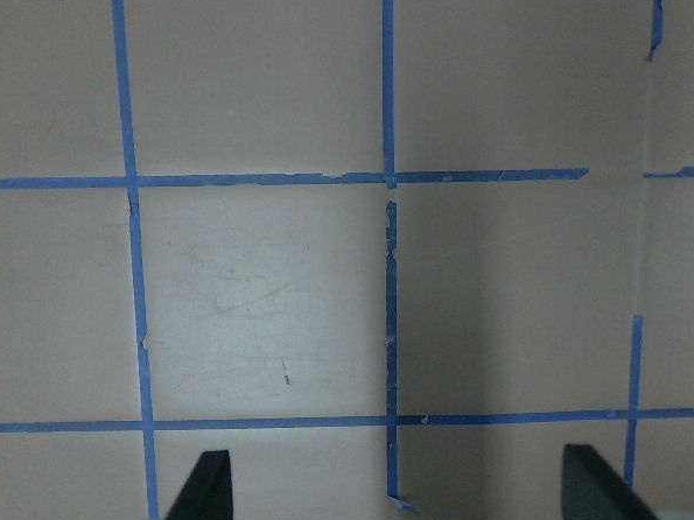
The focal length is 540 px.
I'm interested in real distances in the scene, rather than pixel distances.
spatial distance the spot at (577, 163) to the spot at (451, 99)	13.2 cm
viewer distance to the spot at (161, 117)	49.4 cm
camera-to-spot at (102, 490) distance	54.3 cm
depth at the spot at (540, 360)	52.9 cm
sensor-to-spot at (587, 295) distance	52.1 cm
the spot at (661, 35)–the spot at (102, 490) distance	69.0 cm
